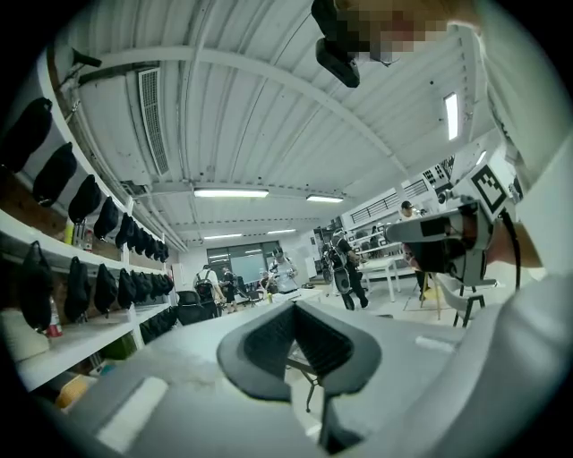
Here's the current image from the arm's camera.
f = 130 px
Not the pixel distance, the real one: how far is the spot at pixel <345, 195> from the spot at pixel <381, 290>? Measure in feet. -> 9.3 ft.
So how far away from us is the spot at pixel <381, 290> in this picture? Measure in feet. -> 9.0 ft.
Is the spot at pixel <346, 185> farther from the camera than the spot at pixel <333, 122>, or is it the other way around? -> The spot at pixel <346, 185>.
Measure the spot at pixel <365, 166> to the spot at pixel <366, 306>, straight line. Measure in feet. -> 9.6 ft.
